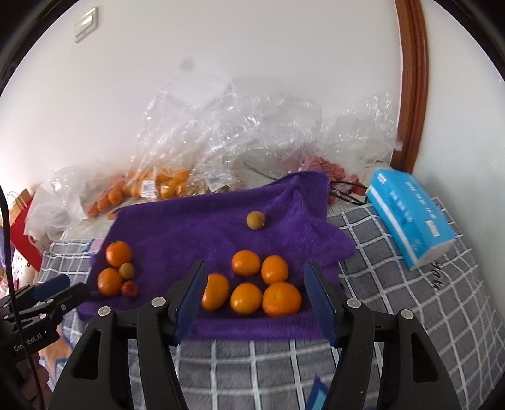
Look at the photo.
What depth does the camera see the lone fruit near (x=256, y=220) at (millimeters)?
278
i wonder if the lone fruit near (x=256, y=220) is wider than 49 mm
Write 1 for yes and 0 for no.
0
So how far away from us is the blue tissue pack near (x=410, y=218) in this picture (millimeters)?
195
